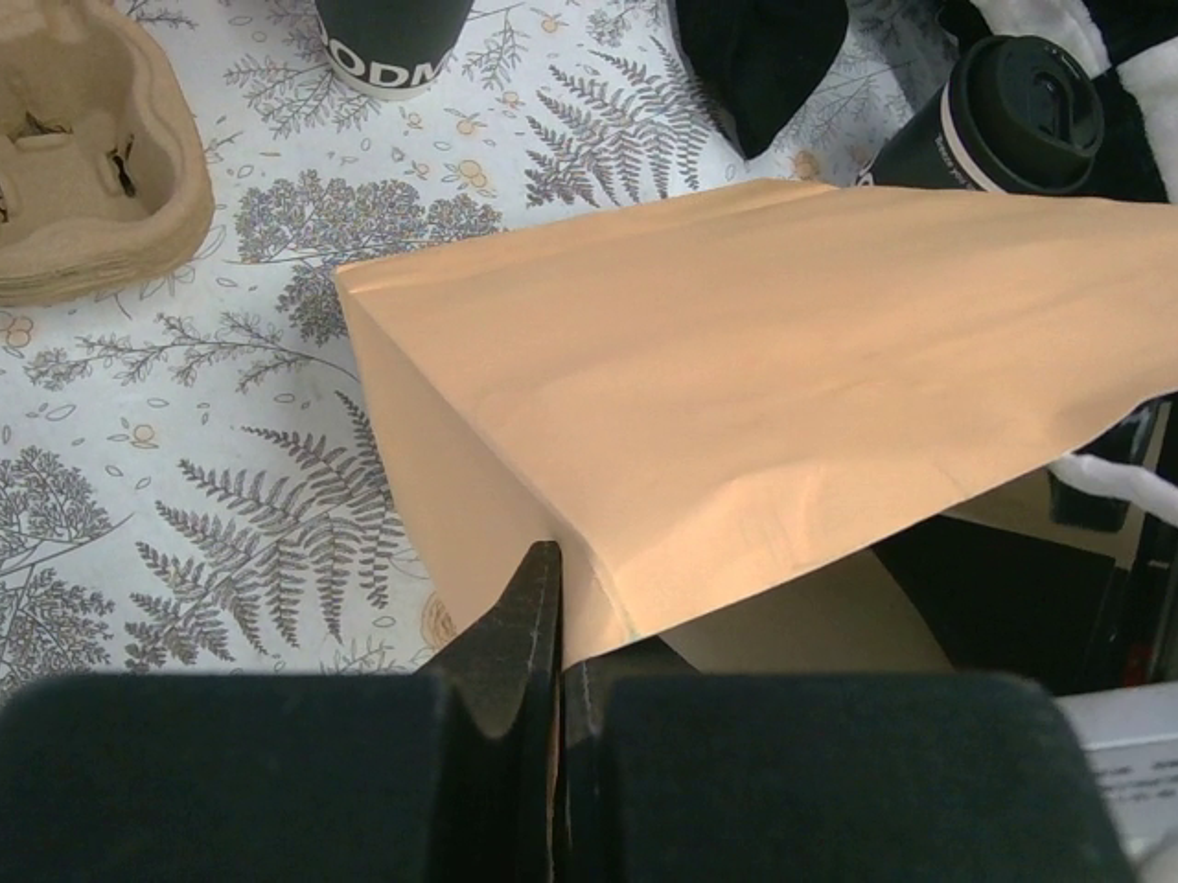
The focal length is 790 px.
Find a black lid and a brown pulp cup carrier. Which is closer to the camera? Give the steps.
Black lid: pixel (1020, 102), depth ≈ 37.9 cm
Brown pulp cup carrier: pixel (8, 100), depth ≈ 30.1 cm
Depths: 30.1 < 37.9
Closer: brown pulp cup carrier
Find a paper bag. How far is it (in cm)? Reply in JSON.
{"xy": [707, 381], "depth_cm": 18.0}
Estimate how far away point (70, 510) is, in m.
0.317
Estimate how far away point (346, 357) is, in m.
0.368
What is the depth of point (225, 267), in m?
0.358
